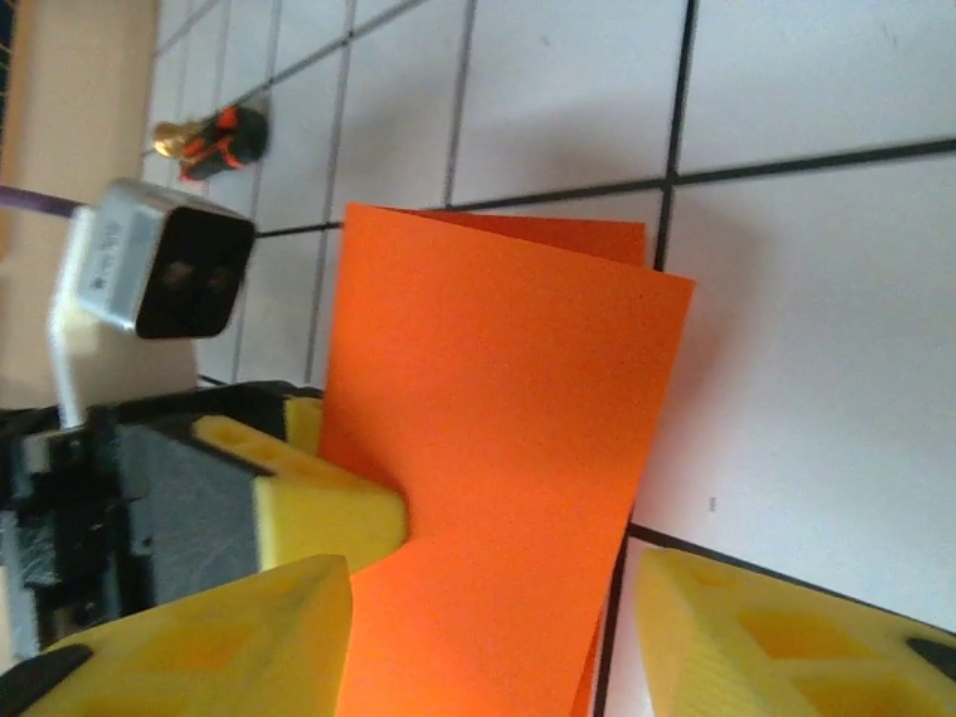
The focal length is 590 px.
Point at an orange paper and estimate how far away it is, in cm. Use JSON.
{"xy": [505, 344], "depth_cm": 14.6}
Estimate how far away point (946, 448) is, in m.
0.119
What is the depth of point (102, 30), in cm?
63.0
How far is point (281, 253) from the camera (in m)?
0.350
